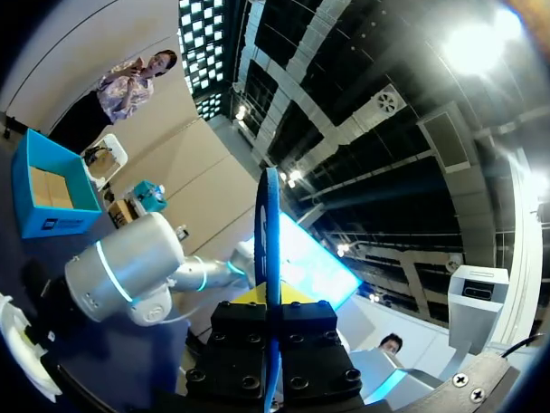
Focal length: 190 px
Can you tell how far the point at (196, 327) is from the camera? It's roughly 1737 mm from the lens.
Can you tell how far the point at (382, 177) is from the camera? It's roughly 4117 mm from the lens.
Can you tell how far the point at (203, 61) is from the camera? It's roughly 4310 mm from the lens.
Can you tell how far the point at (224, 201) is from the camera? It's roughly 2193 mm from the lens.
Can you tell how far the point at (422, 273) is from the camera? It's roughly 4259 mm from the lens.
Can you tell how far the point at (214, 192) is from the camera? It's roughly 2213 mm from the lens.
